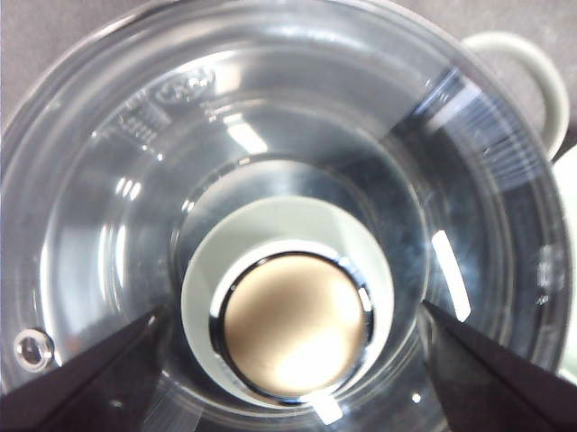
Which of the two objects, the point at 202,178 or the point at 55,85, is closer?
the point at 55,85

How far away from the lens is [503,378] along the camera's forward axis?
0.083 meters

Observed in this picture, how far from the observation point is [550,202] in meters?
0.175

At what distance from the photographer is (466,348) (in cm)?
9.6

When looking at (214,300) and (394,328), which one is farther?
(394,328)

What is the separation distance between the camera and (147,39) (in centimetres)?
16.1

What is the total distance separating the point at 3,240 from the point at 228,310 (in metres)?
0.111

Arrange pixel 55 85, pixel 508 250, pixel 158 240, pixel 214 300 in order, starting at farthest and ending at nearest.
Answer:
pixel 158 240 → pixel 508 250 → pixel 55 85 → pixel 214 300

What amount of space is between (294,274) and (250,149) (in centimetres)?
15.9

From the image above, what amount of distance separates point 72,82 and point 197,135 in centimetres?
8.3

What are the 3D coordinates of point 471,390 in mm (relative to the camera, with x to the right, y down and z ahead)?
(39, 40, 94)

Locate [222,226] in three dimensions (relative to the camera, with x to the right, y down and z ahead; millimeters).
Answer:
(-25, 4, 131)

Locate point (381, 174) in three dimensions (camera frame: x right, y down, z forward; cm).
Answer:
(5.2, -2.6, 26.1)

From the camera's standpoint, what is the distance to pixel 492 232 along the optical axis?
0.653 ft

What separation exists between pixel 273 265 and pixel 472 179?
0.427 feet

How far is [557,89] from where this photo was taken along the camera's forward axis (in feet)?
0.621

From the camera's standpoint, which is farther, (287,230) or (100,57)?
(100,57)

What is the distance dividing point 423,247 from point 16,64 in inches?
12.28

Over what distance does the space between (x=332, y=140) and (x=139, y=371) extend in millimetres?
183

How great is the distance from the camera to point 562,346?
0.175 m

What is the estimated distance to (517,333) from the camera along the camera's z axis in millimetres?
187

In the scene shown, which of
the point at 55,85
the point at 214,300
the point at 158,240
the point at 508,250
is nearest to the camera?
the point at 214,300

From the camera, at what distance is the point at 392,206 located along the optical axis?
265 mm
